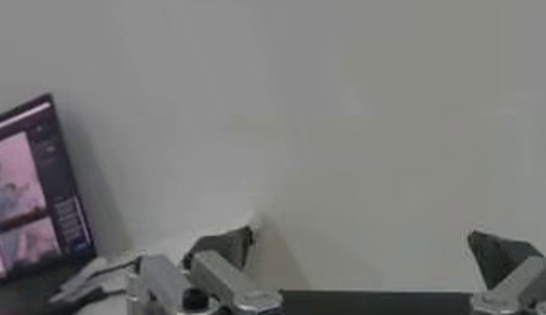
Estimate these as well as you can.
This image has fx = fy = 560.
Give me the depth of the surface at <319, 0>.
approximately 68.0 centimeters
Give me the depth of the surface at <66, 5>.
approximately 81.0 centimeters
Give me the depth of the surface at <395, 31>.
approximately 65.6 centimeters
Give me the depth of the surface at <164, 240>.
approximately 84.1 centimeters
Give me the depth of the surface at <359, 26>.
approximately 67.0 centimeters
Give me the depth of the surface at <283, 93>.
approximately 72.6 centimeters
